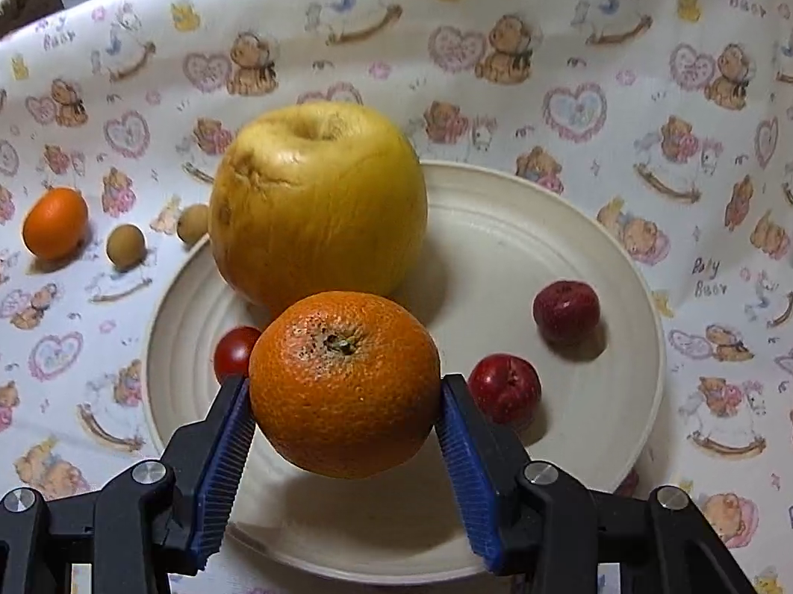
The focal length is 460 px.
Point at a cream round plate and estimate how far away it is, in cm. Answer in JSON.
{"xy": [500, 236], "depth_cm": 20.9}
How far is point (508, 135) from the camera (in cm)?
22.7
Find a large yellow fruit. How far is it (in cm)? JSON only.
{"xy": [317, 202], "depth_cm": 14.6}
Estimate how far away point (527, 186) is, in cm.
20.7
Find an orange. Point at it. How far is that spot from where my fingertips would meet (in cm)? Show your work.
Where the fingertips would meet: pixel (349, 392), depth ≈ 12.9 cm
Orange: pixel (346, 370), depth ≈ 9.9 cm
Ahead = object depth − fingertip depth = 9.9 − 12.9 = -3.0 cm
Right of the fingertips ≈ -0.1 cm
Down from the fingertips ≈ -1.4 cm
Total distance = √(ahead² + right² + down²) = √((-3.0)² + (-0.1)² + (-1.4)²) = 3.3 cm
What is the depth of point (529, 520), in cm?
6.6
